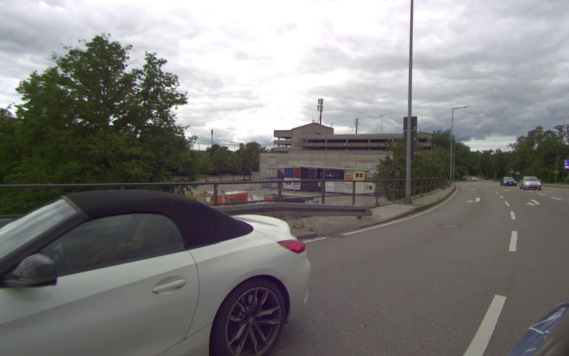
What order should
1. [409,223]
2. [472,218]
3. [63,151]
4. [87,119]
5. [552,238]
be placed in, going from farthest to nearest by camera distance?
[63,151]
[87,119]
[472,218]
[409,223]
[552,238]

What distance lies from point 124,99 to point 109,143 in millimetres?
3272

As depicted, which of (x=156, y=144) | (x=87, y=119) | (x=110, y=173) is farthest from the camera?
(x=156, y=144)

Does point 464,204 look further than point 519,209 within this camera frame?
Yes

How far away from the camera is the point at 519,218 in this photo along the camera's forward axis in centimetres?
1115

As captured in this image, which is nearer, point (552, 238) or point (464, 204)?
point (552, 238)

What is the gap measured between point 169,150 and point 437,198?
15103mm

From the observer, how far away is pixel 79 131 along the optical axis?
49.5ft

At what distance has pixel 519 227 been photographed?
9195 mm

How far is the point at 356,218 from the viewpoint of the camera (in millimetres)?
9888

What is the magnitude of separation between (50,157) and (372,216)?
1596 cm

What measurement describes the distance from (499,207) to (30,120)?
2217 cm

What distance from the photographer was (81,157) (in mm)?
15219

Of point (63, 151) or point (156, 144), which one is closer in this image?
point (63, 151)

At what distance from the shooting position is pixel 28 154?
19.1 metres

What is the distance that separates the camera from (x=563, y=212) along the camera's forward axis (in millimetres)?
13139

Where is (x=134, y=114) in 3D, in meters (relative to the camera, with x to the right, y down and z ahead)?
(-8.18, -3.33, 17.36)

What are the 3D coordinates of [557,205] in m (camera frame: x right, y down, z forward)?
(13.36, 1.28, 15.86)

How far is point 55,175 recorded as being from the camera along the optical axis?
43.6ft

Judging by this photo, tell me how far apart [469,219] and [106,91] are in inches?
743

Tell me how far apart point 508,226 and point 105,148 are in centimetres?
1533

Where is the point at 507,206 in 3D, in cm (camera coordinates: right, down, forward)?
(1051, 129, 1525)

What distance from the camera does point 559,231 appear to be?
867cm
